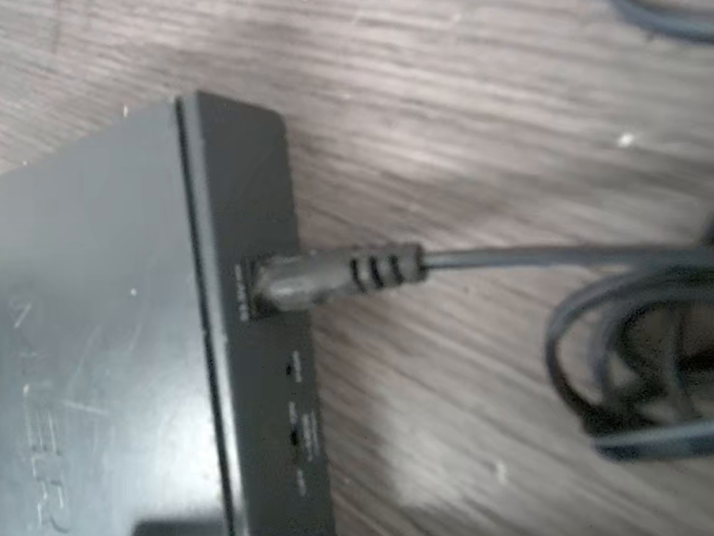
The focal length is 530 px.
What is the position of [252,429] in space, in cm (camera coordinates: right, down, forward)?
(-1.6, 2.3, 8.0)

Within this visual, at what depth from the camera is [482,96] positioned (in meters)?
0.08

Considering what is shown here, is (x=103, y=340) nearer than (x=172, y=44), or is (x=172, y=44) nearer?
(x=103, y=340)

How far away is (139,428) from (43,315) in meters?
0.03

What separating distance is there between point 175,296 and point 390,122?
4.3 cm

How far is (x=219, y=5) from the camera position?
10.2 centimetres

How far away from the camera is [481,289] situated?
0.09m

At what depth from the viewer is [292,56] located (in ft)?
0.32

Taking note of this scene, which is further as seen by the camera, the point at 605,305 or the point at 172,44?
the point at 172,44

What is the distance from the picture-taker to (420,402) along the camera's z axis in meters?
0.09

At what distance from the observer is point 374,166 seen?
9.2 centimetres

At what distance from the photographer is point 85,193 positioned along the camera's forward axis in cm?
8.6

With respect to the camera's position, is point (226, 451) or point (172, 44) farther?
point (172, 44)

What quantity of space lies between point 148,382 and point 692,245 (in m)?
0.08

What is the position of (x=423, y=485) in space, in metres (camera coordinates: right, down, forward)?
(0.010, 0.033, 0.092)

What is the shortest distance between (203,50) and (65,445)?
0.259 feet

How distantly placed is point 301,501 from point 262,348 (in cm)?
2.5

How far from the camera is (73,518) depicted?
93 mm

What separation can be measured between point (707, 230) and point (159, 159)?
7.2cm

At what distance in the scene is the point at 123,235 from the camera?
82 mm

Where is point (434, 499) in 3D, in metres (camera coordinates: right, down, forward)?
(0.011, 0.035, 0.091)
